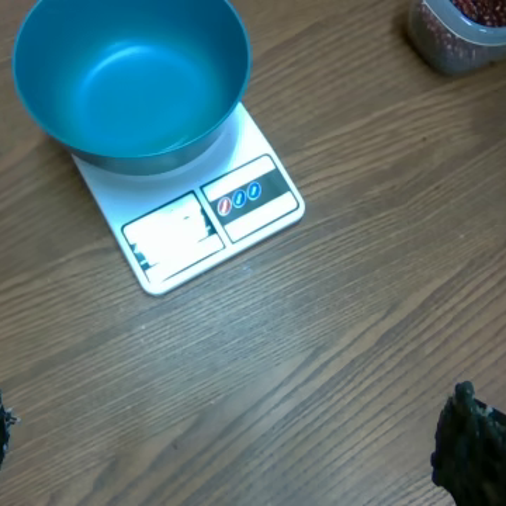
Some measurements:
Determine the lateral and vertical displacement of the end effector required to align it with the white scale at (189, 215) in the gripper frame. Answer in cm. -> It's 3.3 centimeters to the left and 6.5 centimeters down.
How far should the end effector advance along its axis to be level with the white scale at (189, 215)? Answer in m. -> Roughly 0.279 meters ahead of the tips.
